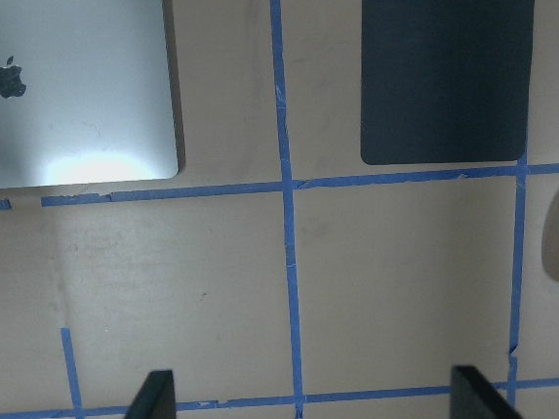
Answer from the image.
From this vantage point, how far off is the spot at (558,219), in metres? About 0.469 m
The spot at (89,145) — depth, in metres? About 0.442 m
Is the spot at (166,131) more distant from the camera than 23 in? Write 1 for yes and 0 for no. 0
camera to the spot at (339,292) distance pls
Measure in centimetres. About 47.9 cm
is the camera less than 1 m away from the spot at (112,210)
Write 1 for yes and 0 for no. 1
